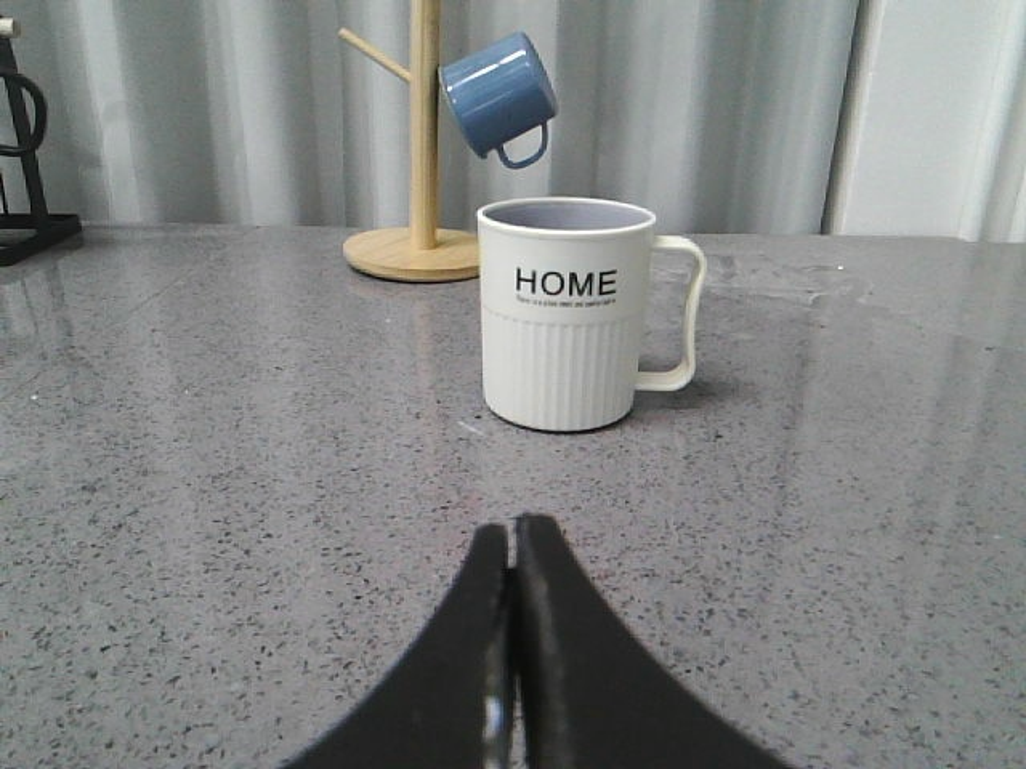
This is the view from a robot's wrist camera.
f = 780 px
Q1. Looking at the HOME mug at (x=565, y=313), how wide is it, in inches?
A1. 4.1 in

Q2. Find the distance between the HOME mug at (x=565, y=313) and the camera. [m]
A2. 0.333 m

